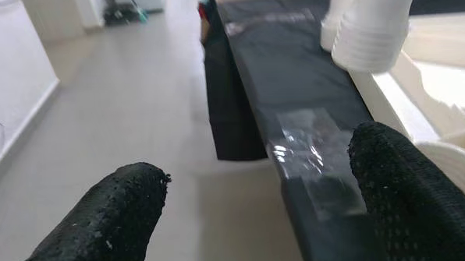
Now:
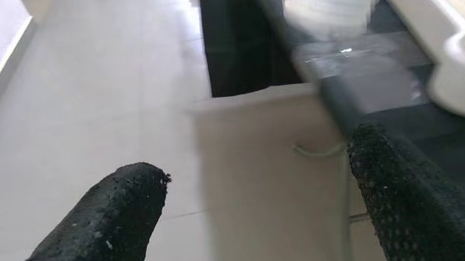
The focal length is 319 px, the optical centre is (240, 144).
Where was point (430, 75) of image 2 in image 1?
hidden
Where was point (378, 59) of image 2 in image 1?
[339, 160]
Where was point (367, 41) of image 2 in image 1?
[331, 140]
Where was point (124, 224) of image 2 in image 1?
on the gripper
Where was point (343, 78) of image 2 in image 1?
[304, 178]
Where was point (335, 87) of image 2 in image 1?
[295, 187]
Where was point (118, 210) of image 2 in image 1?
on the gripper
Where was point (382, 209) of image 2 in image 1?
on the gripper
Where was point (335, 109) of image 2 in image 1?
[295, 209]
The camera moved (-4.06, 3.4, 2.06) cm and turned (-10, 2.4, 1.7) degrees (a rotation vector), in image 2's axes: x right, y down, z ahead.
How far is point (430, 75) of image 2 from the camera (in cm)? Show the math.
Match in image 1: hidden, so can't triangulate
Depth ≈ 25.3 cm
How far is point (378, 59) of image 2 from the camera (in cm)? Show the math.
Match in image 1: (339, 160)
Lens distortion: small
Corrected for the turn = (339, 160) rotated by (10, -2.4, -1.7) degrees = (325, 102)
Shift in x = 325 − 378 = -53 px
Pixels from centre = 325 − 240 = 85 px
Depth = (focal length × move right − pixels from centre × move ahead) / shift = (319 × (-4.06) − 85 × 2.06) / (-53) = (-1295.14 − 175.1) / (-53) = -1470.24 / (-53) = 27.7 cm
